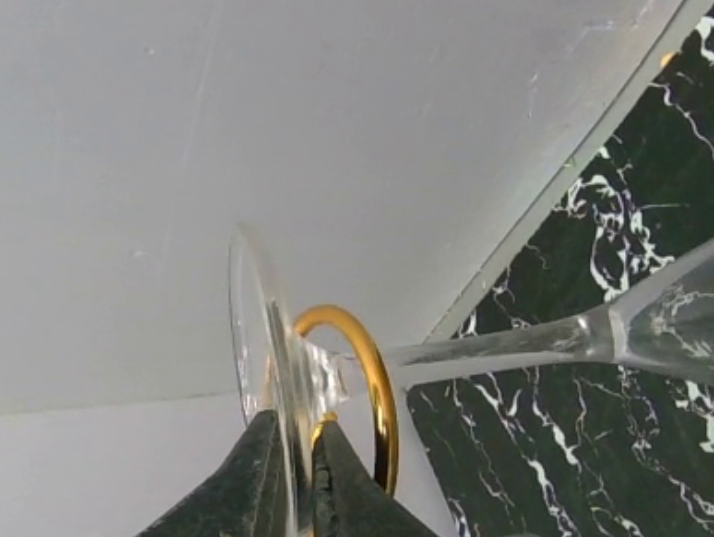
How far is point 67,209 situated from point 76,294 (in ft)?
0.25

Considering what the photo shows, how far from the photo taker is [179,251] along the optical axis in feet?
1.53

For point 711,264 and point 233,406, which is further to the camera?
point 233,406

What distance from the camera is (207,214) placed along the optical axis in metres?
0.45

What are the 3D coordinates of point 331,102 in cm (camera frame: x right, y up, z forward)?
(-1.5, 9.1, 40.9)

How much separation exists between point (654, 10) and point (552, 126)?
0.08m

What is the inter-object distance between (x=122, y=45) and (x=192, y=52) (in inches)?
1.32

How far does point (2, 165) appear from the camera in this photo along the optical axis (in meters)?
0.38

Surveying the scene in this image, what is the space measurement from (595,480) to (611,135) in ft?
0.69

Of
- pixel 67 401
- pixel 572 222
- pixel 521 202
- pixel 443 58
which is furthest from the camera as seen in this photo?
pixel 67 401

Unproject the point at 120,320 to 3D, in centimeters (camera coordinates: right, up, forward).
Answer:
(-16.6, -3.6, 50.0)

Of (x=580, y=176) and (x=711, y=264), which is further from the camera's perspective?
(x=580, y=176)

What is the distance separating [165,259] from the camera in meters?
0.47

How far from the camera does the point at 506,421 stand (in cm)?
52.4

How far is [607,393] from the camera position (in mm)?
441

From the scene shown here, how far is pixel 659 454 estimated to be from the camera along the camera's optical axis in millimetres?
408

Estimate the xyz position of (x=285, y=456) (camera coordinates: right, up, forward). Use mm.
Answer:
(-12, -32, 122)

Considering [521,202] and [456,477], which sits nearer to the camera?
[521,202]

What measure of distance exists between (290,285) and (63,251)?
0.16m

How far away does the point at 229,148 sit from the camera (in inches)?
16.32

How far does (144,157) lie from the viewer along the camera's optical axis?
0.40m

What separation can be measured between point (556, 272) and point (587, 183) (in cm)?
6.0

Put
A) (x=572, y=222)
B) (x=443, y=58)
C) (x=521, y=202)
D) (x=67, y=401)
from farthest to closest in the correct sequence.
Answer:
(x=67, y=401) > (x=521, y=202) > (x=572, y=222) > (x=443, y=58)
